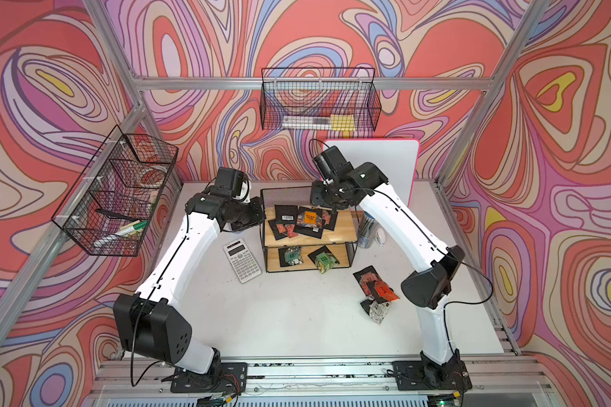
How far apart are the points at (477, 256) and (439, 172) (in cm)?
39.8
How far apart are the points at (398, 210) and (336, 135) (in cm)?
63.9
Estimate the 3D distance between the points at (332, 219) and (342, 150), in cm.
25.3
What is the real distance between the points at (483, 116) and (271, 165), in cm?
82.7
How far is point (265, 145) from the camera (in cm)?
112.8
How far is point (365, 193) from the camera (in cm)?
53.9
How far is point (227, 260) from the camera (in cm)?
97.5
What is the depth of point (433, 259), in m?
0.50
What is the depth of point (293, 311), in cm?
87.7
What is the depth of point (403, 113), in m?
1.02
